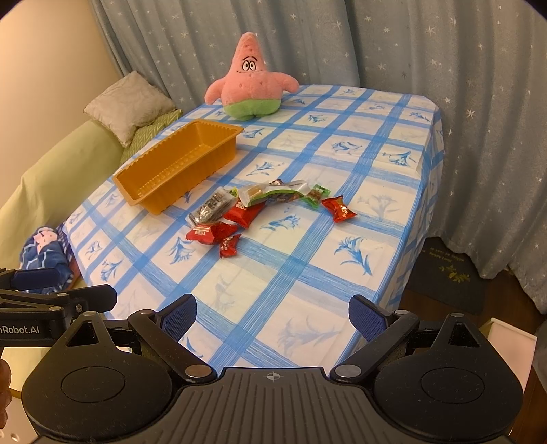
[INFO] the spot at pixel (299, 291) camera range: 11.5 inches
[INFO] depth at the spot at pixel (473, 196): 29.5 inches
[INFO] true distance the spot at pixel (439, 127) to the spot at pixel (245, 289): 25.5 inches
